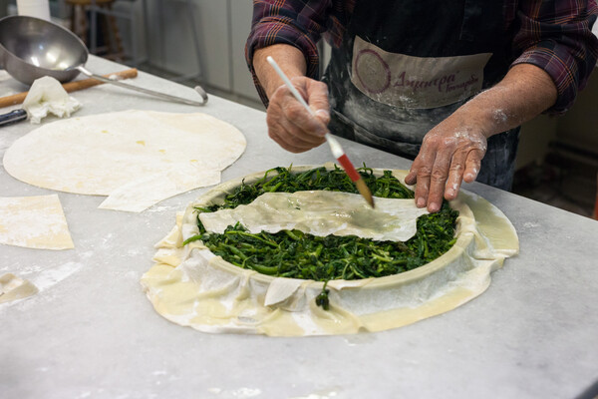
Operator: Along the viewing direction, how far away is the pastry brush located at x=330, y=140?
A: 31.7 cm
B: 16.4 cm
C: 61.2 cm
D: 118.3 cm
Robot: D
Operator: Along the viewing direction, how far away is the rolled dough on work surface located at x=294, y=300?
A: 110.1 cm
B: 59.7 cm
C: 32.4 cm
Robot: A
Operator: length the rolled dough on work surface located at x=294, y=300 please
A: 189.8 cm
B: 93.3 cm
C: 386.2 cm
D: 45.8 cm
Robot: D
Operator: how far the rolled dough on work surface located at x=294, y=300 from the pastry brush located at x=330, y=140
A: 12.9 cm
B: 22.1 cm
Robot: B
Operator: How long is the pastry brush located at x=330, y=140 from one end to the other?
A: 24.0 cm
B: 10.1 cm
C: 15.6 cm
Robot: A
